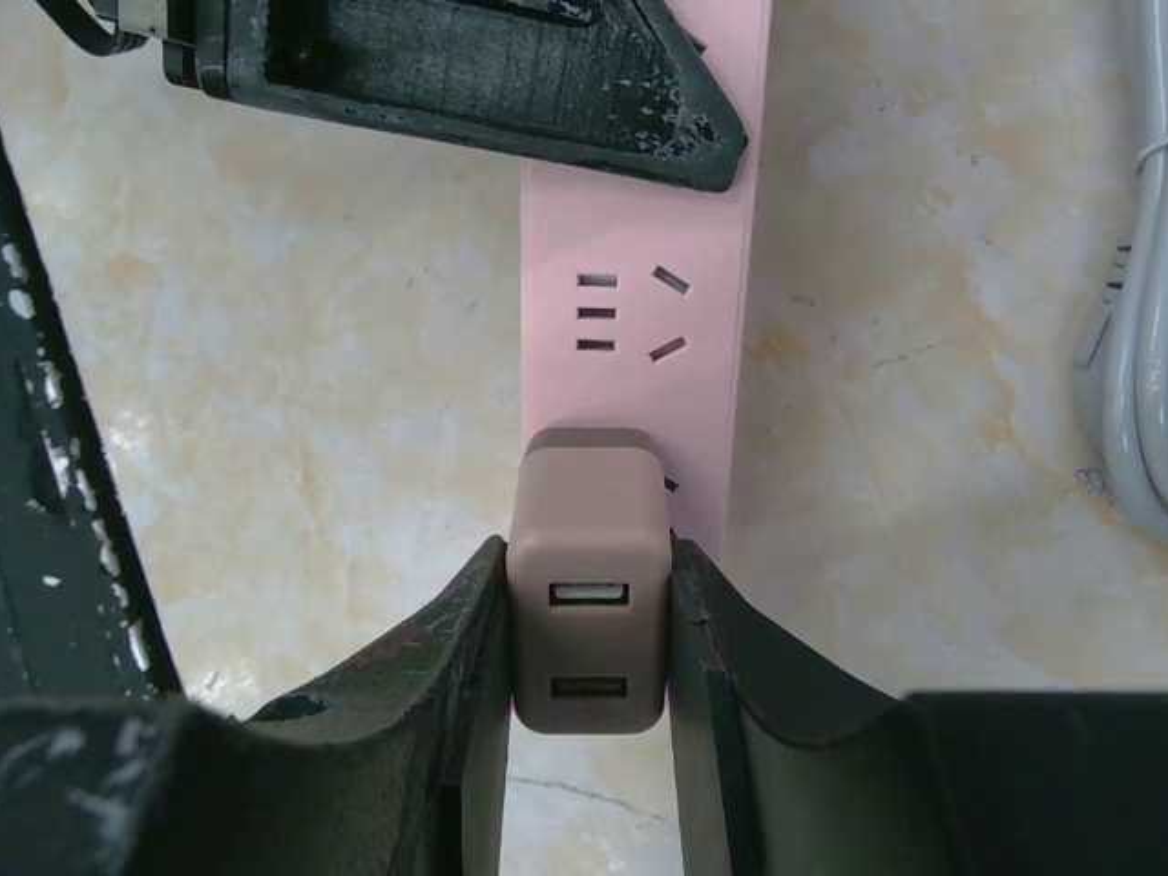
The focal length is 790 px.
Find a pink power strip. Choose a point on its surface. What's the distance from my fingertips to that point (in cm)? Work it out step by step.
Where the fingertips would meet: at (600, 552), depth ~ 14.9 cm
Pink power strip: at (634, 245), depth ~ 14.5 cm
Forward = object depth - fingertip depth = 14.5 - 14.9 = -0.4 cm
Right of the fingertips ~ 0.6 cm
Down from the fingertips ~ -5.7 cm
Distance = sqrt(forward**2 + right**2 + down**2) = sqrt((-0.4)**2 + 0.6**2 + (-5.7)**2) = 5.7 cm
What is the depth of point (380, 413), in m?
0.24
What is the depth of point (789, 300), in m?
0.22
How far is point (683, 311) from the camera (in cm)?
14.9
